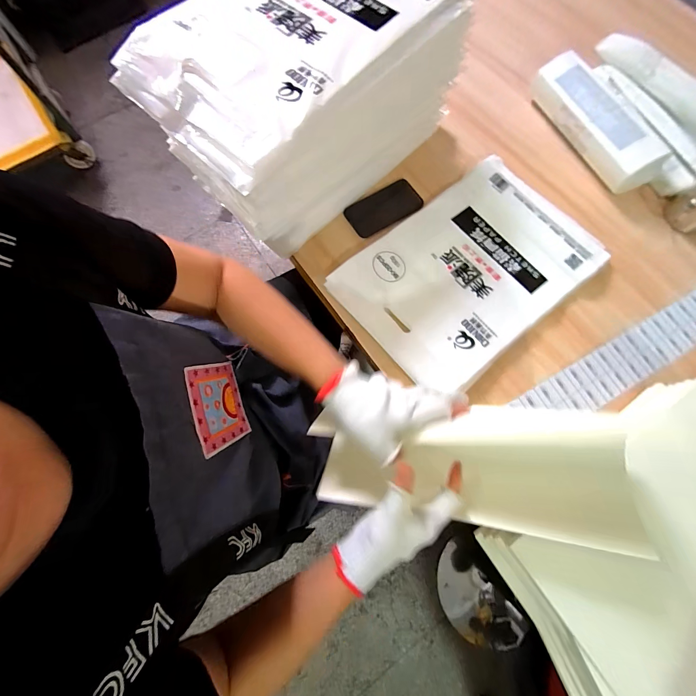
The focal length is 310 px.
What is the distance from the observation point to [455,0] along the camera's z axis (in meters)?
0.445

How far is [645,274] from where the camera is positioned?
0.602 metres

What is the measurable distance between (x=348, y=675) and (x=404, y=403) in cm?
127.9

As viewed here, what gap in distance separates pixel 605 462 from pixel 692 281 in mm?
462

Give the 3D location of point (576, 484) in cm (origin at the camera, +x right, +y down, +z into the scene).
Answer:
(28.4, 17.0, 38.0)

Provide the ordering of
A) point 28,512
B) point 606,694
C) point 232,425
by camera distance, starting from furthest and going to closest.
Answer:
1. point 606,694
2. point 232,425
3. point 28,512

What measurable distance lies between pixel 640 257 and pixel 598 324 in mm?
204

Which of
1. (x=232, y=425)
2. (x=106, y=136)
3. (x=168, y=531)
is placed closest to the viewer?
(x=168, y=531)

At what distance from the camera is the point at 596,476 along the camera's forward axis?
384mm

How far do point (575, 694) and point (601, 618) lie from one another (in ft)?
0.512

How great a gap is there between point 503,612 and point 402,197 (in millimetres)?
1311

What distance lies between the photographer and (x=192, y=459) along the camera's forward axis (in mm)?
251

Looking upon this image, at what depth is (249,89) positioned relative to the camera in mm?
397

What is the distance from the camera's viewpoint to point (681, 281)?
0.587 metres

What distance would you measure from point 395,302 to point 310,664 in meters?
1.319

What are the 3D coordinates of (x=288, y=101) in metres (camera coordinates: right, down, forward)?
(-0.077, -0.316, 0.392)

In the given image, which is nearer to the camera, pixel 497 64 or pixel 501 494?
pixel 501 494

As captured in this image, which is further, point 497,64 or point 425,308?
point 497,64

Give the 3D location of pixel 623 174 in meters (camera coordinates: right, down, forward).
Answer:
(0.518, -0.327, 0.576)

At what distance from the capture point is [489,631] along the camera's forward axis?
1.199 meters

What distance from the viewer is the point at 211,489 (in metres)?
0.256

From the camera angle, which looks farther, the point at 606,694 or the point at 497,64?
the point at 497,64

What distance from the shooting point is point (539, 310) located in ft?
1.781
